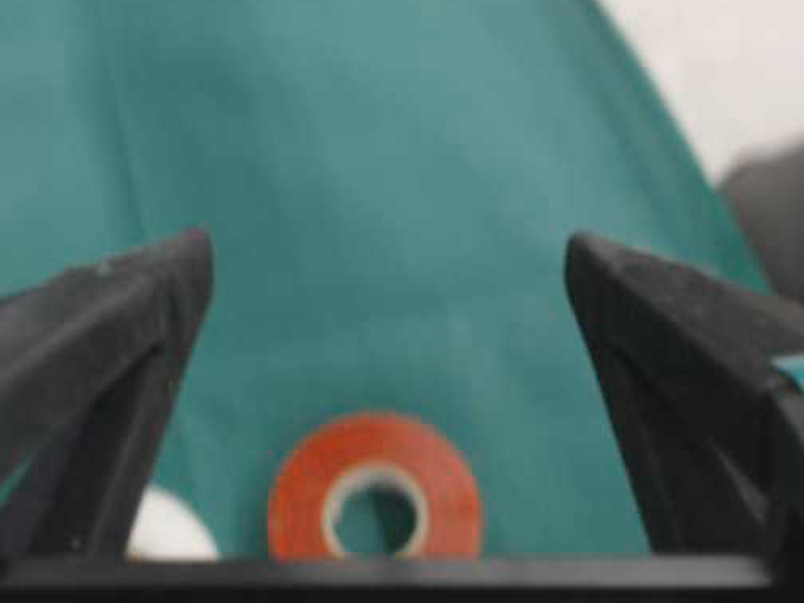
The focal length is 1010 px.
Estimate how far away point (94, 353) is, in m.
0.11
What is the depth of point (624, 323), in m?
0.14
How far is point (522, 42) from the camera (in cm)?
48.2
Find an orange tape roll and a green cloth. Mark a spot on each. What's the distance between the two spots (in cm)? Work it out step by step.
Orange tape roll: pixel (369, 450), depth ≈ 36.9 cm
Green cloth: pixel (334, 53), depth ≈ 47.6 cm
Offset across the image ≈ 16.2 cm
Depth offset = 47.6 - 36.9 = 10.7 cm
Total distance = √(offset across the image² + depth offset²) = √(16.2² + 10.7²) = 19.4 cm
